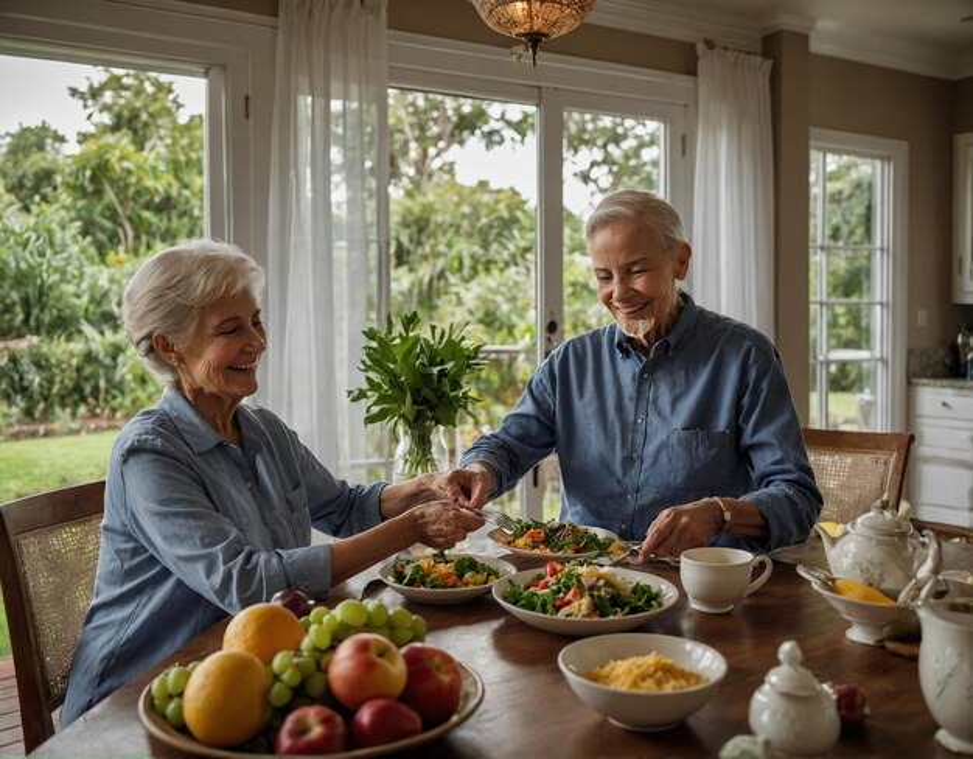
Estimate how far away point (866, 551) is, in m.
1.44
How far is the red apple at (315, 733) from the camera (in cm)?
96.3
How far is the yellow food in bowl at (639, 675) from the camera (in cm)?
112.4
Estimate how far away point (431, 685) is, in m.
1.03
